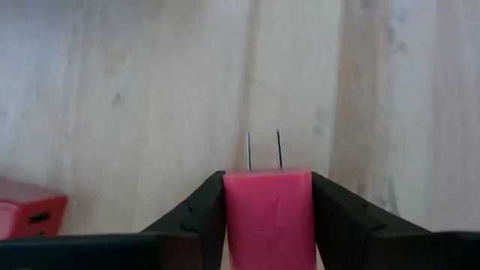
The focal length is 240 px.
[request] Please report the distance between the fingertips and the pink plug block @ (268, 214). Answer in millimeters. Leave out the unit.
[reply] 27
